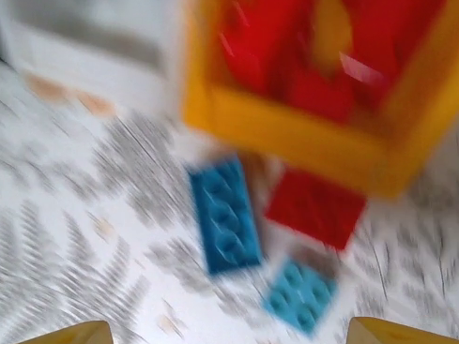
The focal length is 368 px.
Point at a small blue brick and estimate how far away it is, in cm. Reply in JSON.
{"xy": [299, 295], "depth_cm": 19.3}
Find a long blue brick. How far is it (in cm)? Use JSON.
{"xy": [224, 218], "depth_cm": 20.4}
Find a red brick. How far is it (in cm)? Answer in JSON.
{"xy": [317, 209], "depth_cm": 19.5}
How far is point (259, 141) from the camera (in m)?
0.191
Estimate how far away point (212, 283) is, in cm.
22.1
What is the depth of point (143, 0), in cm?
24.7
